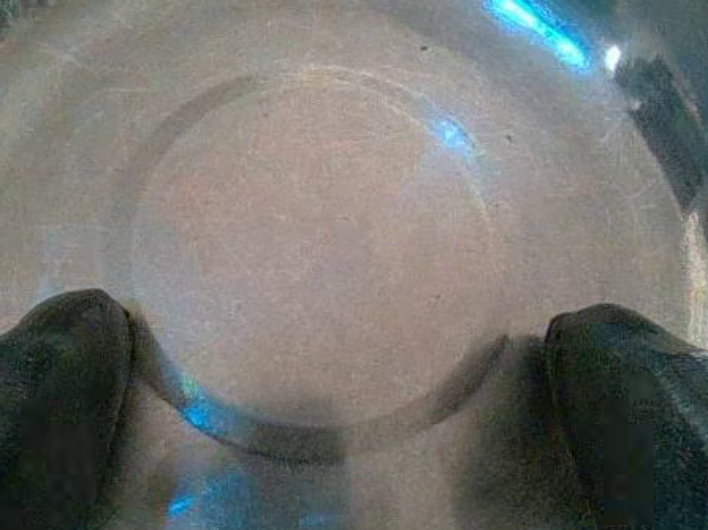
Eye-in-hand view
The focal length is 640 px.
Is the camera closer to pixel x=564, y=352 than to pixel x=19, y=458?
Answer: No
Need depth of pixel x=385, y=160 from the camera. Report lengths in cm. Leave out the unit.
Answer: 11.2
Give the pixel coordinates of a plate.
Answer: x=315, y=219
